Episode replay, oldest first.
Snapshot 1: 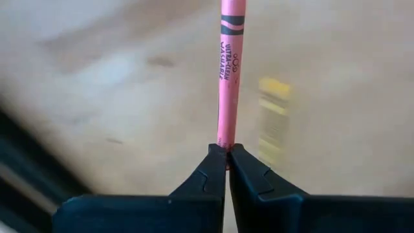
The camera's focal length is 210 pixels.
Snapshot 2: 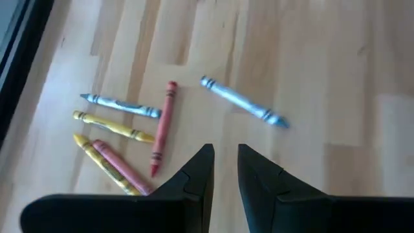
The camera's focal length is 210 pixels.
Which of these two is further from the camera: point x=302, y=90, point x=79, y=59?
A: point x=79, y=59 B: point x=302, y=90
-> A
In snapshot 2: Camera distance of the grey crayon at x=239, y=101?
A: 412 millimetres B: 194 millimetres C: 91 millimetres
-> B
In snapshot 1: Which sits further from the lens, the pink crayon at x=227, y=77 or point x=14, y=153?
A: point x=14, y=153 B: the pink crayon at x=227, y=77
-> A
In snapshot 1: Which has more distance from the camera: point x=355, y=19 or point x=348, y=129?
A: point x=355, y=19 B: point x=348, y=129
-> B
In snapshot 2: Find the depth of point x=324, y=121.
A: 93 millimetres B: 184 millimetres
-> B
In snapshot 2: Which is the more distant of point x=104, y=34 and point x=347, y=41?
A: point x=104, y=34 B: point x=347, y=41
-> A
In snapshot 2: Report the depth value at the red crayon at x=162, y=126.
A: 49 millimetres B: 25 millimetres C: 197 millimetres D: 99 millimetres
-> C
